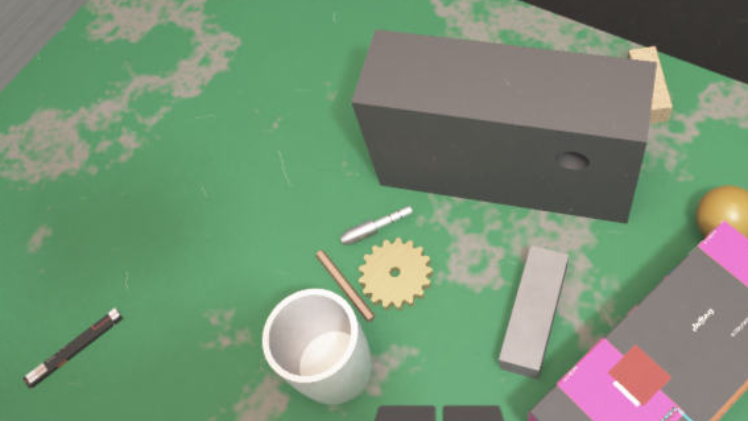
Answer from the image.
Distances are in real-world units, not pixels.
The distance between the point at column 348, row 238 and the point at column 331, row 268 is 1.0 inches.
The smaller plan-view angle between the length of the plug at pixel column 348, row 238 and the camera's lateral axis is 23 degrees.
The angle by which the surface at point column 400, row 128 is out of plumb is 0 degrees.
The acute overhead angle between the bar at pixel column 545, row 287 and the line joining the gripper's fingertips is 72 degrees.
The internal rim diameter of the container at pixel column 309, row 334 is 2.0 inches.
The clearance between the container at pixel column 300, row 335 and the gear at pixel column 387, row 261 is 0.9 inches.
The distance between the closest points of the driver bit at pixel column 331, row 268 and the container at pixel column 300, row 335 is 0.4 inches.
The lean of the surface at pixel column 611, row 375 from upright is 90 degrees.
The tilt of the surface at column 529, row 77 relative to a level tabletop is 0 degrees.
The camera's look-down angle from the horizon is 61 degrees.
